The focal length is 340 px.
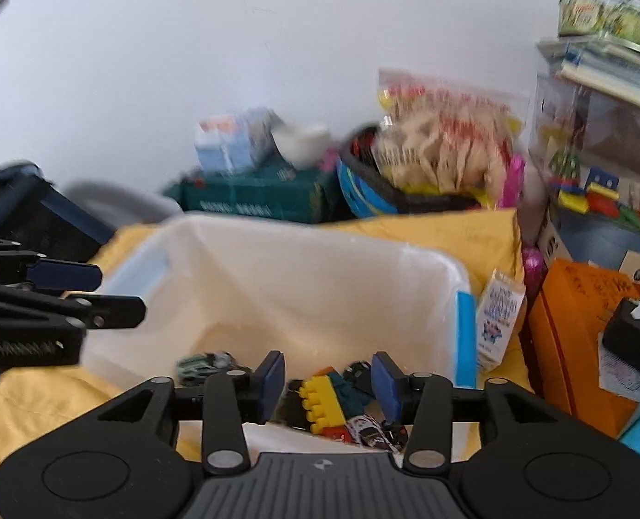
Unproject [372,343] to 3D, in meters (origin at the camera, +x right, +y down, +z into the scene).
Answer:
(0.052, 0.083, 0.329)

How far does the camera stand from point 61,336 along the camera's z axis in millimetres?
106

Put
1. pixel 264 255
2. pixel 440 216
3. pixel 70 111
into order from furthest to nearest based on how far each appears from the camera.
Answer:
pixel 70 111, pixel 440 216, pixel 264 255

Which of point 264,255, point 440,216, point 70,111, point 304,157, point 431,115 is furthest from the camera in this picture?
point 70,111

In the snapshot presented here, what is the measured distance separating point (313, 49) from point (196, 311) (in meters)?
0.506

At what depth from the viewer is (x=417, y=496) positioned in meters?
0.043

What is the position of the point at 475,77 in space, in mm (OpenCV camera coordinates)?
(273, -330, 506)

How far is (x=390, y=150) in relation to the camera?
0.471m

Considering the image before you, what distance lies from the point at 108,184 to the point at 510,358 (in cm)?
106.0

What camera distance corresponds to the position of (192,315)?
354mm

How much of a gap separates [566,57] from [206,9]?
638mm

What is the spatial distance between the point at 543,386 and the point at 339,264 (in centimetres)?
27.0

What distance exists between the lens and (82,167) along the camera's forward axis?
857 mm

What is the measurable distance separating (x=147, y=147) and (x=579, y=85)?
2.908 feet

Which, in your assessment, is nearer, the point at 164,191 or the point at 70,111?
the point at 164,191

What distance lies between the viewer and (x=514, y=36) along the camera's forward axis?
43.3 cm

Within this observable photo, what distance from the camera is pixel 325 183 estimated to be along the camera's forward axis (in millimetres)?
526

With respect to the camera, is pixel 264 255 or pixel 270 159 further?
pixel 270 159

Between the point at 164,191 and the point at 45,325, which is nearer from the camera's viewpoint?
the point at 45,325

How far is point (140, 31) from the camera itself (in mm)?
578

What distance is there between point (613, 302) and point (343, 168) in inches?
16.33

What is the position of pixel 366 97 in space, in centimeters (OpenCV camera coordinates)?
(8.3, -30.4, 58.8)

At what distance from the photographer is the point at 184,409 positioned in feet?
0.270
